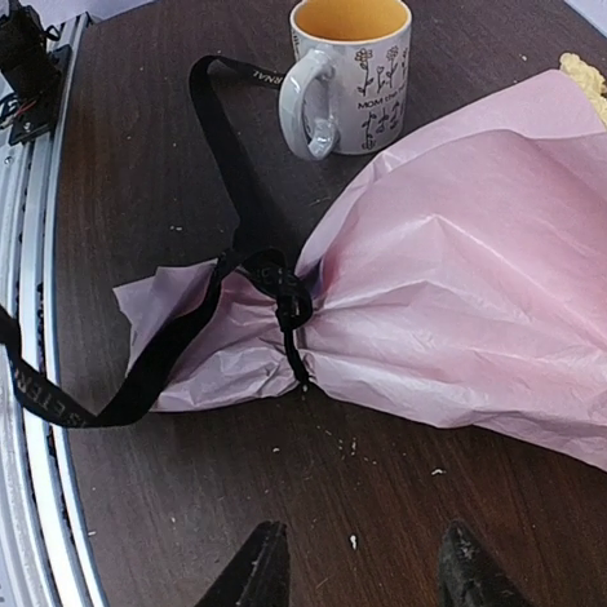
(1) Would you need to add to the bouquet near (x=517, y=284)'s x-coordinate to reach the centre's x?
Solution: no
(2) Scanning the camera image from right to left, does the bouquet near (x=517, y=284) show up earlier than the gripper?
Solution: yes
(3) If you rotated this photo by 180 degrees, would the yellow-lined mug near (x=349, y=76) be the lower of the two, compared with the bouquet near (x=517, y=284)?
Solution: yes
